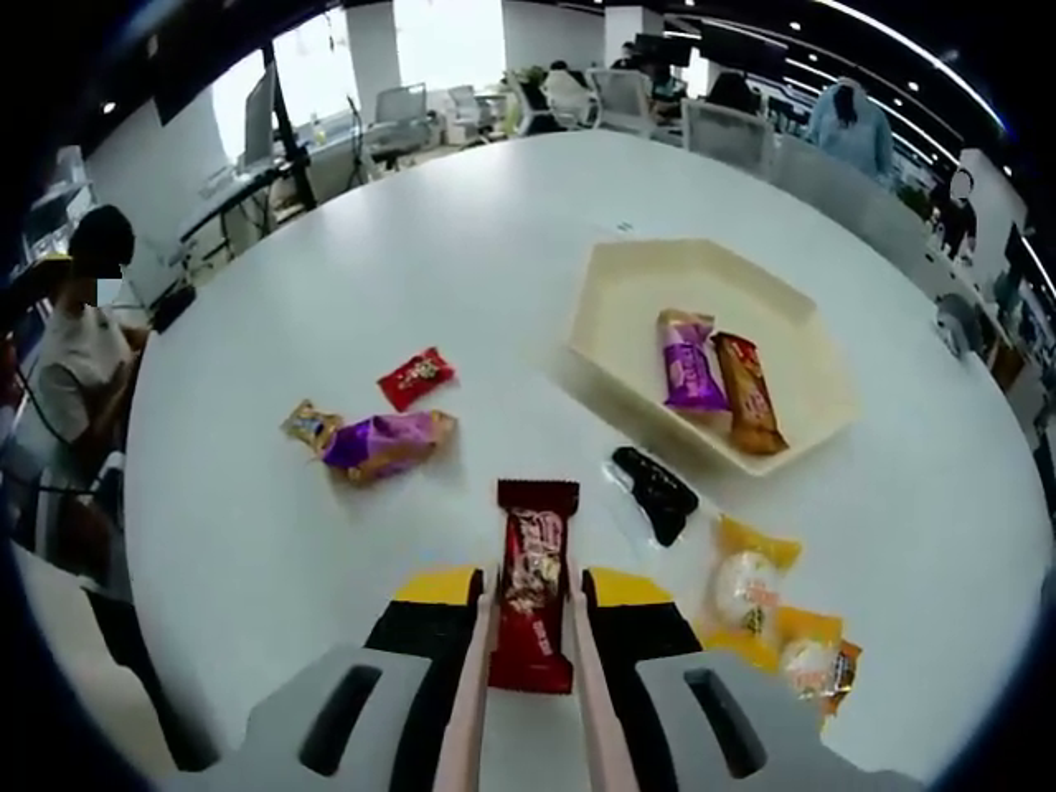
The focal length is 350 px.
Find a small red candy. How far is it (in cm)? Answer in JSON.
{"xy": [418, 377], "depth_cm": 19.7}
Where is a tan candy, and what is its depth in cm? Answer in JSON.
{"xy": [304, 424], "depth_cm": 18.5}
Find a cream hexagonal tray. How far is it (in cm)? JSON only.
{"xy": [614, 279], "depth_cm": 24.6}
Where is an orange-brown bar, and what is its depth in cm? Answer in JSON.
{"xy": [748, 393], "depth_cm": 17.2}
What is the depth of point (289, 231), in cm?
40.3
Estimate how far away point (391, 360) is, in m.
0.218
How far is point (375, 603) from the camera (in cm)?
13.2
